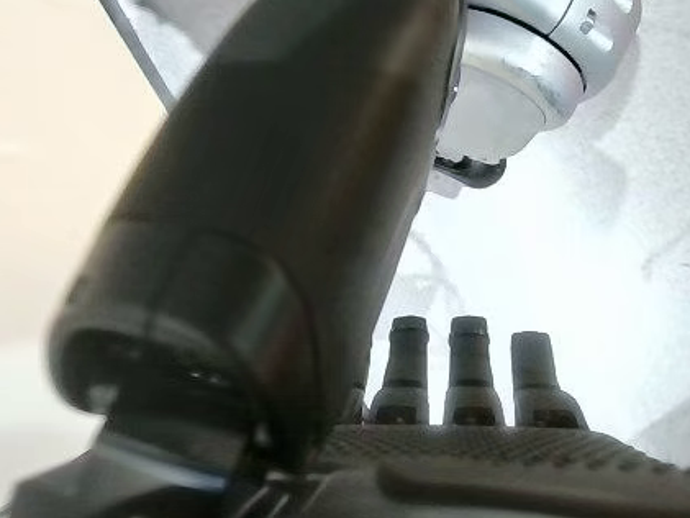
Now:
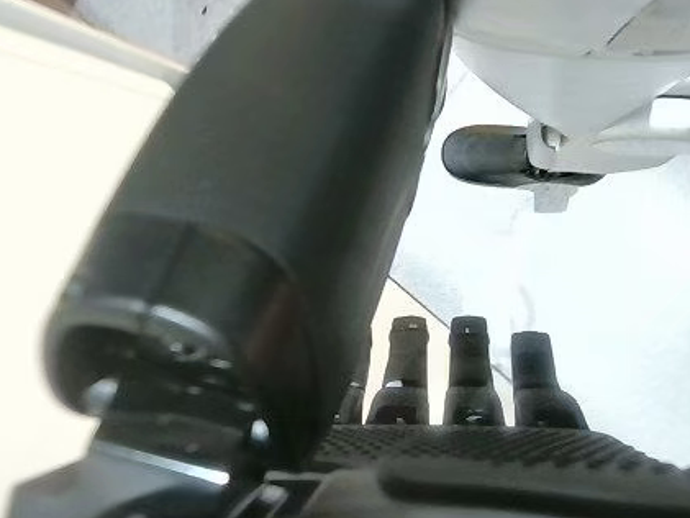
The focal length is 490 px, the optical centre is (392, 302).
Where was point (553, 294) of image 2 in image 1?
[414, 289]
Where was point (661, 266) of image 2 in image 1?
[521, 294]
